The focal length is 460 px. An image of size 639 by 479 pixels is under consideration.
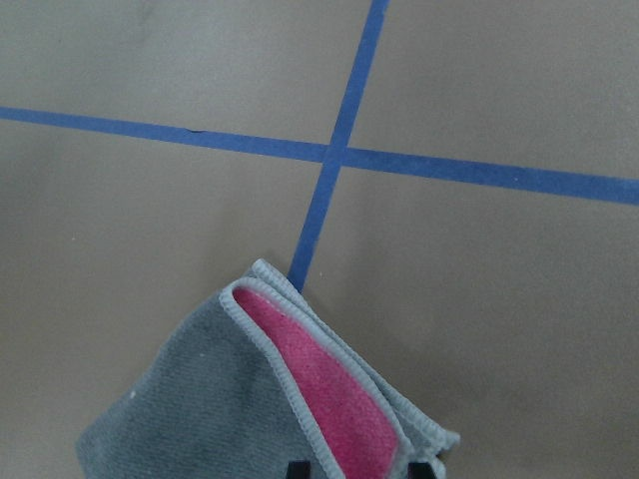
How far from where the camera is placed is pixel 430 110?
217 millimetres

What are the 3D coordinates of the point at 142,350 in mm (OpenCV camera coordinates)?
(-94, 60, 245)

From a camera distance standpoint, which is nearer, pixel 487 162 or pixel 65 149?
pixel 487 162

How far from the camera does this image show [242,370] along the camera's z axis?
0.656 ft

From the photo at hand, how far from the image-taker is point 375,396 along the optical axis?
0.172m

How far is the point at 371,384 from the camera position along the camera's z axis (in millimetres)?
176

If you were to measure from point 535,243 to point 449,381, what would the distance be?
64mm

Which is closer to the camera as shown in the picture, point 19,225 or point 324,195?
point 324,195

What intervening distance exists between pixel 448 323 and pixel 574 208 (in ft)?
0.220

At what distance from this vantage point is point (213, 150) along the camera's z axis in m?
0.264

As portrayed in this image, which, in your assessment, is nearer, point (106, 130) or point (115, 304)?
point (115, 304)

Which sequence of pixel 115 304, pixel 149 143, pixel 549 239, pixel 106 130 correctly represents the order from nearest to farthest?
pixel 549 239
pixel 115 304
pixel 149 143
pixel 106 130

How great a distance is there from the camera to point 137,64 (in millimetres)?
312

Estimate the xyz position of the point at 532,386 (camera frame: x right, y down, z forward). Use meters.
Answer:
(0.079, 0.055, 0.170)

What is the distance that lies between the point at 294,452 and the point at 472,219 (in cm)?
12.1

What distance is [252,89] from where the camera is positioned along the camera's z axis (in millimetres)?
265

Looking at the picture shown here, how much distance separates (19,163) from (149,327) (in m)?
0.186

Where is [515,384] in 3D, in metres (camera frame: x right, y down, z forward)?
(0.073, 0.055, 0.172)

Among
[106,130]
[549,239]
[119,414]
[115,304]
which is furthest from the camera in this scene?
[106,130]

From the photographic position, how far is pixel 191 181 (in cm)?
26.4

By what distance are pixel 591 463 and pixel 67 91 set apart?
1.240 feet

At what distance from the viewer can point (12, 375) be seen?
0.913ft

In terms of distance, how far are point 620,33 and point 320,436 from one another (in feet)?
0.677
